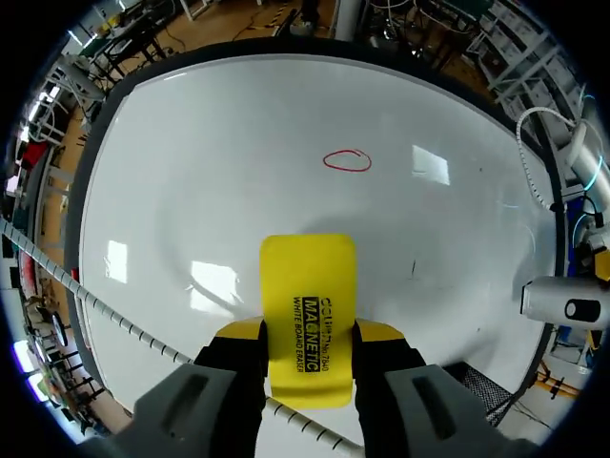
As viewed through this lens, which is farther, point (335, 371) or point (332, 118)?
point (332, 118)

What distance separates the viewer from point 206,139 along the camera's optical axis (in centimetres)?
16.6

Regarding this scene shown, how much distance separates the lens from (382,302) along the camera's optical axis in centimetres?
15.8

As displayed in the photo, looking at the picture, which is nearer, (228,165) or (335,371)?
(335,371)

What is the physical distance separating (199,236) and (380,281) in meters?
0.162

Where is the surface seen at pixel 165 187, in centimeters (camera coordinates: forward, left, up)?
(16.1, 14.7, 4.7)

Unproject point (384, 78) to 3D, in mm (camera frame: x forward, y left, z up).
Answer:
(176, -90, 186)

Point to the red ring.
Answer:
(345, 160)

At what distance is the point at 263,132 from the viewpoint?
6.59 inches

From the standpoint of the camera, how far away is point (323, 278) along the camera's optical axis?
94 mm

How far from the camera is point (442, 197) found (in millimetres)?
166

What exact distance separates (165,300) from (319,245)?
16.9 centimetres

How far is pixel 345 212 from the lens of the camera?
16.3cm

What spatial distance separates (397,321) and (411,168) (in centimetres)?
14.2

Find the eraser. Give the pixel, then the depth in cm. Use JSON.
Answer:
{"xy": [307, 309], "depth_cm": 9.2}

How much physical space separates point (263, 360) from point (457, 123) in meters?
0.304

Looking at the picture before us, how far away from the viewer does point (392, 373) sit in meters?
0.053

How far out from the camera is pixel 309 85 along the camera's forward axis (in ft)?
0.567
